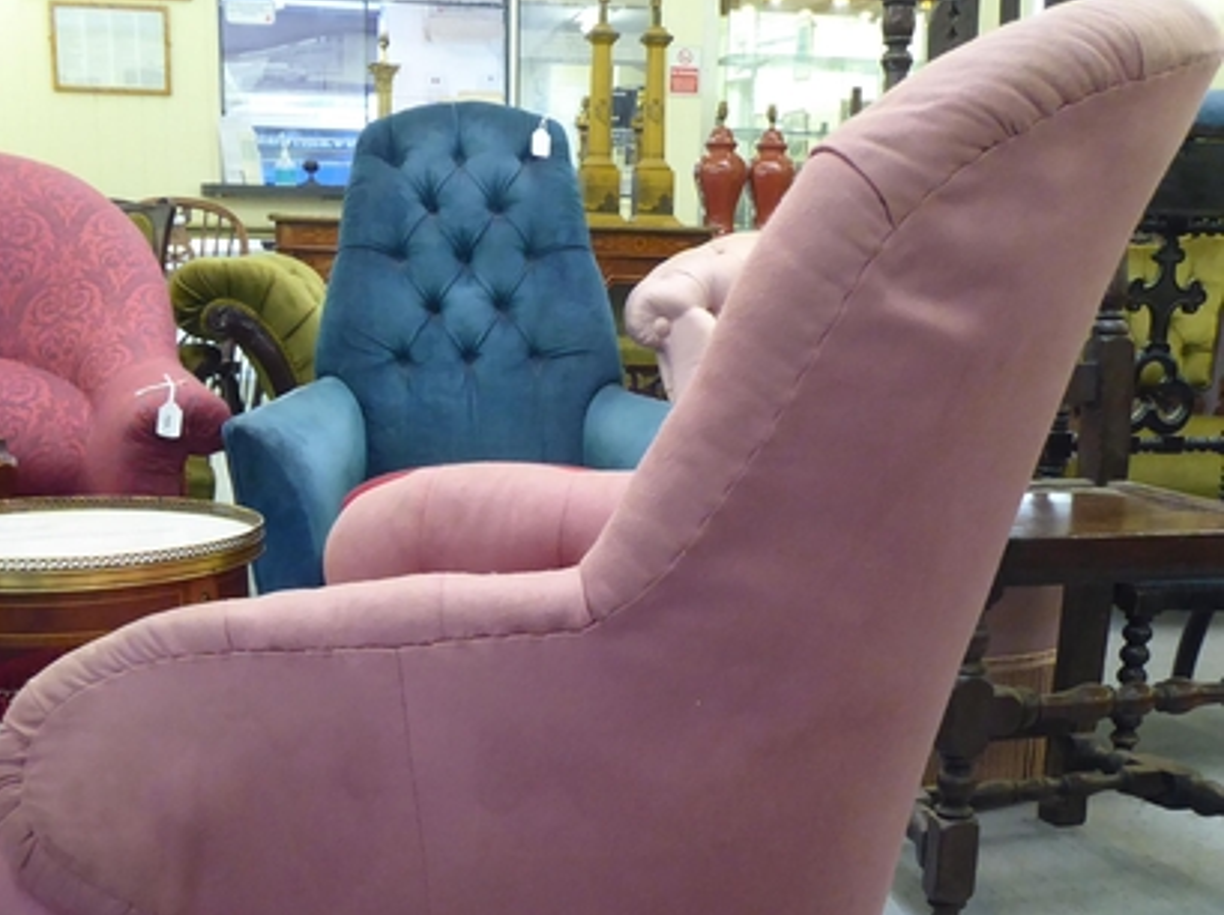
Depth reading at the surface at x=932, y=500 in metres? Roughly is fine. ~1.3 metres
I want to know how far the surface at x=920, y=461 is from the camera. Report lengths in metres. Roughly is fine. ~1.3 metres
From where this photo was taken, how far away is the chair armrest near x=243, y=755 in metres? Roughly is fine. ~1.3 metres
